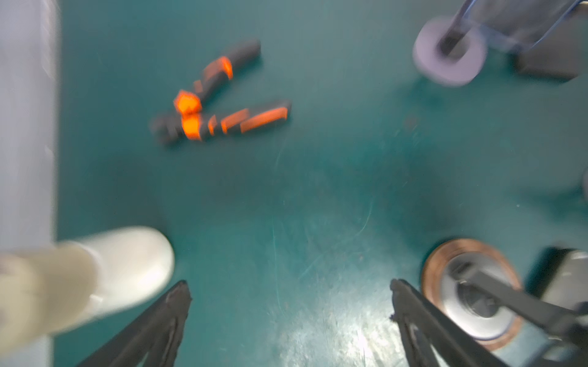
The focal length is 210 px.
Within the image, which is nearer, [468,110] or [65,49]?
[468,110]

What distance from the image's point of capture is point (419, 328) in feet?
0.255

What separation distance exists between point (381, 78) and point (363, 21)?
0.079 meters

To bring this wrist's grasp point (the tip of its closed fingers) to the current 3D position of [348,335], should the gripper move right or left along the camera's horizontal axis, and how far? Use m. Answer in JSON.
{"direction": "right", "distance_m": 0.056}

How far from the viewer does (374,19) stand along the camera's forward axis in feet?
0.872

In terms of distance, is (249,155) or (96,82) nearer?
(249,155)

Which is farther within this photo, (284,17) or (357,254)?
(284,17)

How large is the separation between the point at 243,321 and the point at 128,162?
7.98 inches

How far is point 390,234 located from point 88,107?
1.219ft

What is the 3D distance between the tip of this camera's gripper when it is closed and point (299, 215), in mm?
126

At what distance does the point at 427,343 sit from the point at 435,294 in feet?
0.490

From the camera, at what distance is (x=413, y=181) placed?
0.225 meters

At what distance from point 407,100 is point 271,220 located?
0.204 metres

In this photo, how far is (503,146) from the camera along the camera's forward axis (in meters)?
0.234

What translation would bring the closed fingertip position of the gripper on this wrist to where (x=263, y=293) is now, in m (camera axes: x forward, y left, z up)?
(0.111, 0.027, -0.056)

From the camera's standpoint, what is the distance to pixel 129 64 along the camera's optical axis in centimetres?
25.6

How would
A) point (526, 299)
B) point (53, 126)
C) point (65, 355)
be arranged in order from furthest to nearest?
point (53, 126) → point (65, 355) → point (526, 299)

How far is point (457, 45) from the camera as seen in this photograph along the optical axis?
24.5 cm

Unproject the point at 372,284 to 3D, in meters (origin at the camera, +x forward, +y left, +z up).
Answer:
(0.206, -0.081, -0.099)

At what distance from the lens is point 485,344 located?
0.618 ft

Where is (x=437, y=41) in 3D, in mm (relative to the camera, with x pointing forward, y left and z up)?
(257, -182, 160)

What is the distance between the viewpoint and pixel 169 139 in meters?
0.224

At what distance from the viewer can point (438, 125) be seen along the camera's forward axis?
0.778ft

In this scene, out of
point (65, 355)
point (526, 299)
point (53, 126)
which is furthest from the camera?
point (53, 126)

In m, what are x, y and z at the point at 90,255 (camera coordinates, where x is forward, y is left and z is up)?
(0.140, 0.136, -0.049)

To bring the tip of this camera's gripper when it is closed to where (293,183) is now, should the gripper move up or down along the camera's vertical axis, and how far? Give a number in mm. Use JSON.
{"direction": "up", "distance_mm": 46}

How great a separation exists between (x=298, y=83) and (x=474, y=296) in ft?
0.884
